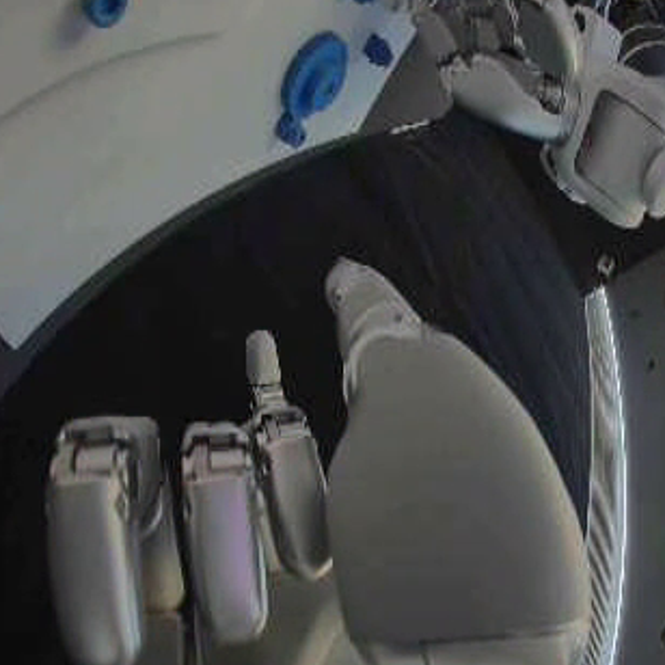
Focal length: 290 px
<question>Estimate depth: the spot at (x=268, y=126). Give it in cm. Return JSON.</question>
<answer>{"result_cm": 21.9}</answer>
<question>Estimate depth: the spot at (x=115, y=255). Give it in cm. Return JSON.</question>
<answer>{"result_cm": 16.8}</answer>
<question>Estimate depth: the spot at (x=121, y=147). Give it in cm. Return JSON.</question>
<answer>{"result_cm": 12.0}</answer>
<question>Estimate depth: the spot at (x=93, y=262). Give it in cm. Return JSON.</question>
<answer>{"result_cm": 15.1}</answer>
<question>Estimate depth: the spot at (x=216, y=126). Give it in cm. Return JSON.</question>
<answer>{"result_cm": 17.3}</answer>
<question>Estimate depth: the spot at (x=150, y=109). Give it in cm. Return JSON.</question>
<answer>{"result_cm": 12.0}</answer>
